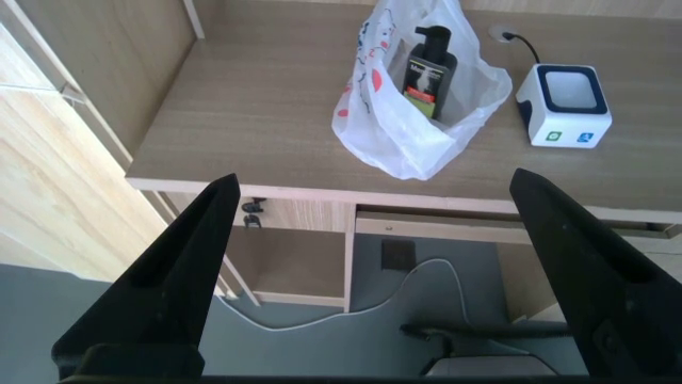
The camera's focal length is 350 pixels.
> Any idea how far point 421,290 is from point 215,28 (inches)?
35.6 inches.
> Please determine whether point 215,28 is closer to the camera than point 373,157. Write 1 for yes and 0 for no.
0
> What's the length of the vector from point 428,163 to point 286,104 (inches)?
10.0 inches.
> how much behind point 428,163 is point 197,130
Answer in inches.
3.5 inches.
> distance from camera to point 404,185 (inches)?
18.6 inches.
